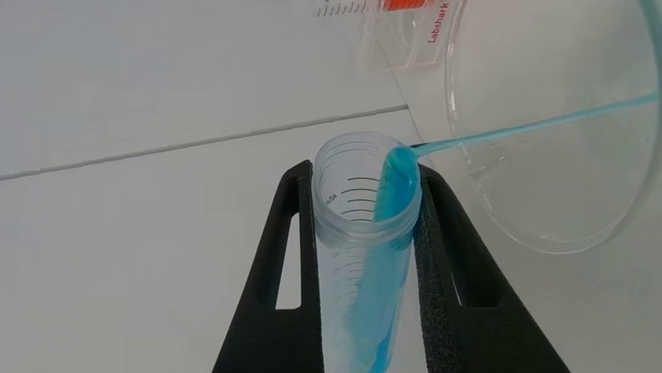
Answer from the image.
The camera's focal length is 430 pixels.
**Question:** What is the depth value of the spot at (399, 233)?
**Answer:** Measured from the camera, the spot at (399, 233) is 4.5 inches away.

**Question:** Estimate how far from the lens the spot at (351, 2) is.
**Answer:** Relative to the camera, the spot at (351, 2) sits at a depth of 10.9 inches.

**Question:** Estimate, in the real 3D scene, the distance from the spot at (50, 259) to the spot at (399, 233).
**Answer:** Measured in 3D, the distance from the spot at (50, 259) to the spot at (399, 233) is 13.3 inches.

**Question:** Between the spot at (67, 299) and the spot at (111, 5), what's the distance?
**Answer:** Straight-line distance, the spot at (67, 299) to the spot at (111, 5): 12.6 inches.

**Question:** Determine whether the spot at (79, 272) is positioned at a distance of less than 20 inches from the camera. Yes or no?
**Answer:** yes

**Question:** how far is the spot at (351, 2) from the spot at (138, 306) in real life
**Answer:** The direct distance between the spot at (138, 306) and the spot at (351, 2) works out to 10.8 inches.

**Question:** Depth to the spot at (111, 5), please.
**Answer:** The estimated depth of the spot at (111, 5) from the camera is 18.3 inches.

